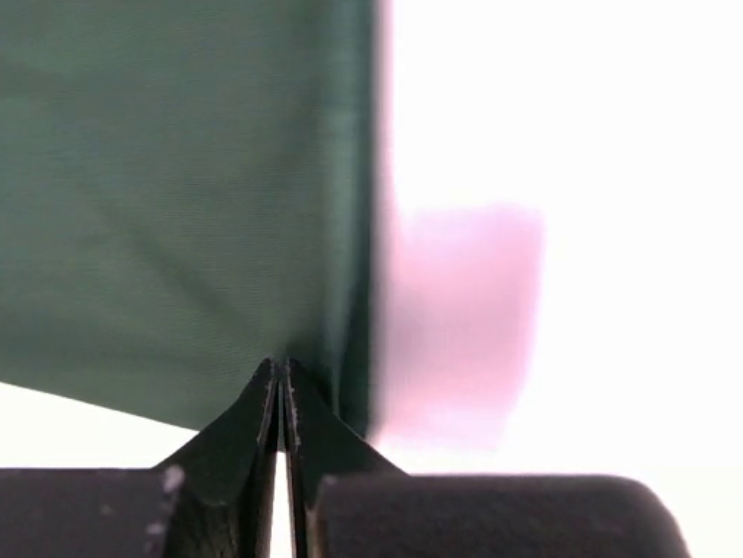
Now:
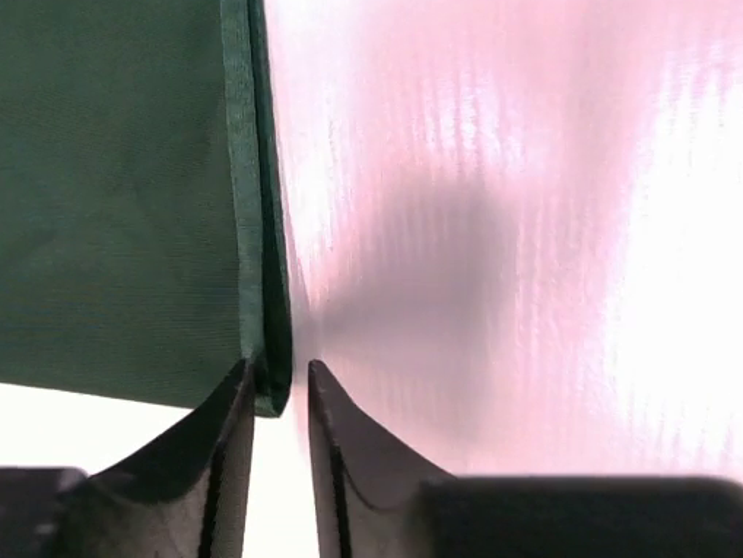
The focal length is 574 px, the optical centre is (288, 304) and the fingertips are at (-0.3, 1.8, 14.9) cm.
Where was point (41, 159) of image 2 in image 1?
[102, 152]
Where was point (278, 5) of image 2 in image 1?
out of view
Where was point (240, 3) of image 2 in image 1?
out of view
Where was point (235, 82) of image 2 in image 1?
[343, 82]
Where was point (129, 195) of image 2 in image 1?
[199, 199]
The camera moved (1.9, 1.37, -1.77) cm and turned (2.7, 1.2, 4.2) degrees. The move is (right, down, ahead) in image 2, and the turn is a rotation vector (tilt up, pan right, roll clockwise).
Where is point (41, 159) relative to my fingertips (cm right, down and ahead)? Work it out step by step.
Same point in image 1: (102, 152)
Lens distortion: small
Without the rotation = (102, 152) rotated by (-2.7, -1.2, -4.2) degrees = (81, 194)
Shift in x = 81 - 41 = 40 px
Pixels from centre = 81 - 288 = -207 px
Depth = (focal length × move right - pixels from centre × move ahead) / shift = (574 × 1.9 - (-207) × (-1.77)) / 40 = (1090.6 - 366.39) / 40 = 724.21 / 40 = 18.1 cm
Right of the camera = (x - centre x) × depth / focal length = (41 - 288) × 18.1 / 574 = -7.8 cm
Down from the camera = (y - centre y) × depth / focal length = (159 - 304) × 18.1 / 574 = -4.6 cm
Offset = (right, down, depth) - fingertips = (-7.8, -4.6, 18.1) - (-0.3, 1.8, 14.9) = (-7.5, -6.4, 3.2) cm
Would the fingertips close on that exact spot? no
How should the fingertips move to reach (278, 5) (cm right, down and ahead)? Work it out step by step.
Same point in image 1: out of view, so can't triangulate
Estimated depth ≈ 13.8 cm
Right of the camera = (x - centre x) × depth / focal length = (278 - 288) × 13.8 / 574 = -0.2 cm
Down from the camera = (y - centre y) × depth / focal length = (5 - 304) × 13.8 / 574 = -7.2 cm
Offset = (right, down, depth) - fingertips = (-0.2, -7.2, 13.8) - (-0.3, 1.8, 14.9) = (0.1, -9.0, -1.1) cm
Would the fingertips close on that exact spot? no
